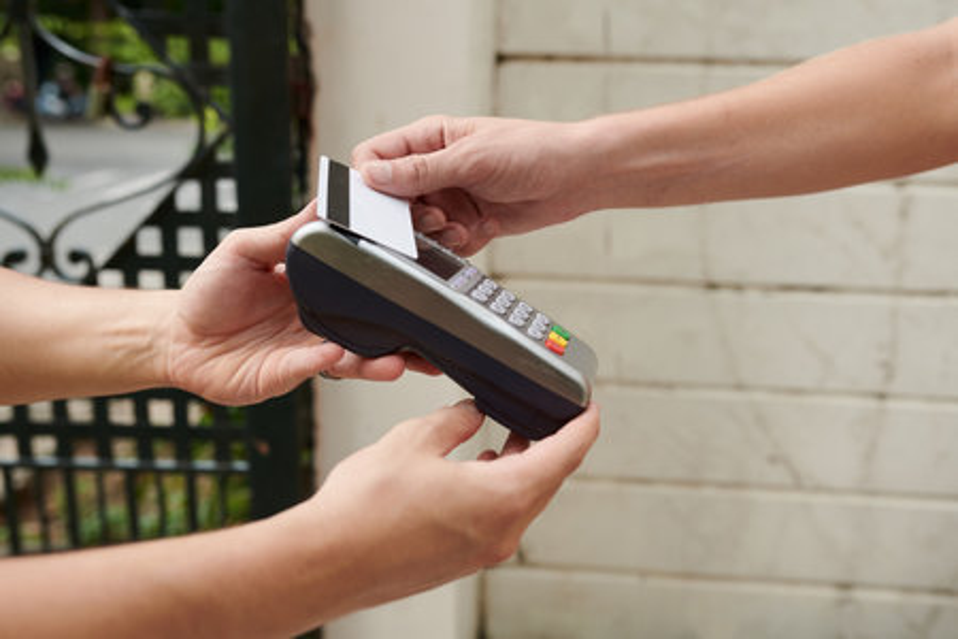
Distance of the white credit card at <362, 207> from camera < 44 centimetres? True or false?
False.
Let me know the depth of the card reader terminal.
69.7 centimetres.
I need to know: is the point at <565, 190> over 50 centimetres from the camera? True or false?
True.
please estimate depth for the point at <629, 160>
86.3 centimetres.
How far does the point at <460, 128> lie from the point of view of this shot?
85.7 centimetres.
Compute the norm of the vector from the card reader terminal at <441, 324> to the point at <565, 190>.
20.5 centimetres.
